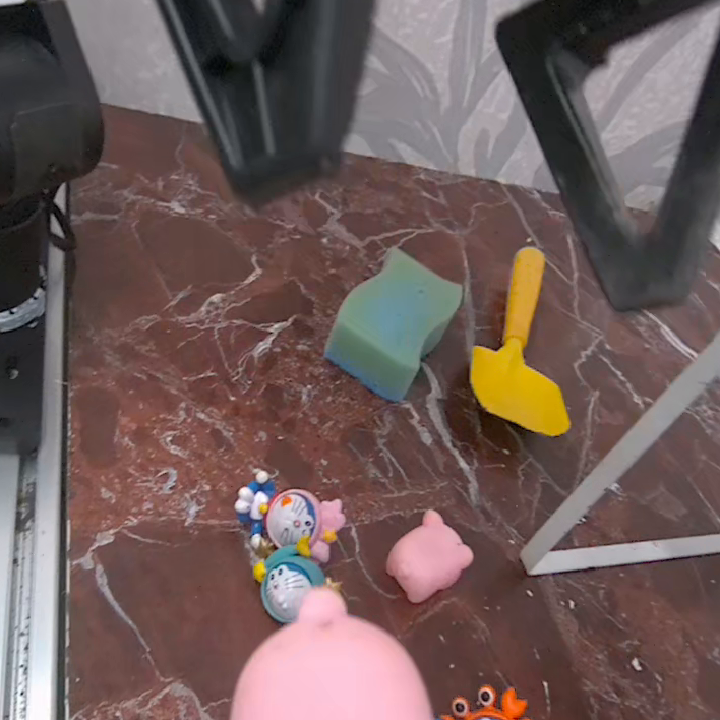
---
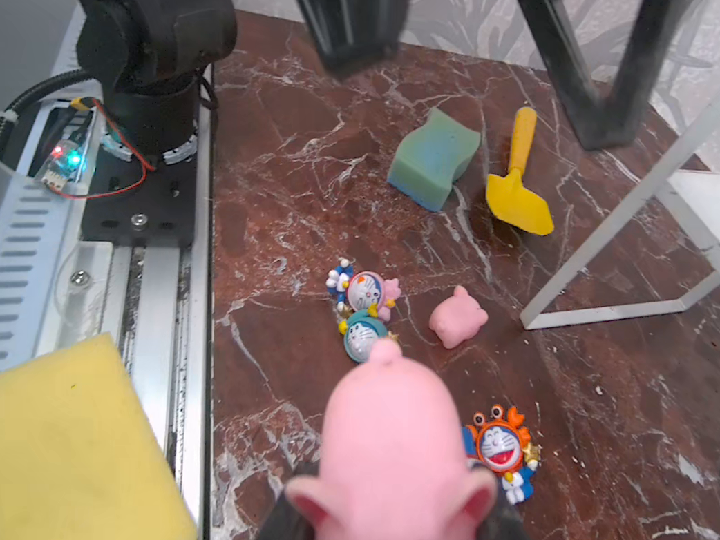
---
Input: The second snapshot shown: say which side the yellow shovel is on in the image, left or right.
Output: Right
